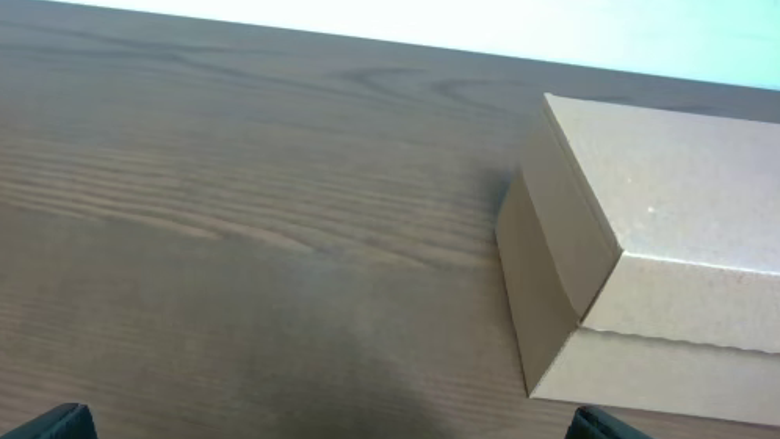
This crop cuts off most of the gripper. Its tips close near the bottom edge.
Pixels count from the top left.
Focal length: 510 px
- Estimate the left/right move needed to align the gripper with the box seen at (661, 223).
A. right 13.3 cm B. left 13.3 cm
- A
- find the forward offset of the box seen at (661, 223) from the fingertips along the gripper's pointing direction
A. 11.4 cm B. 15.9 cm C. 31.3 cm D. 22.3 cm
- A
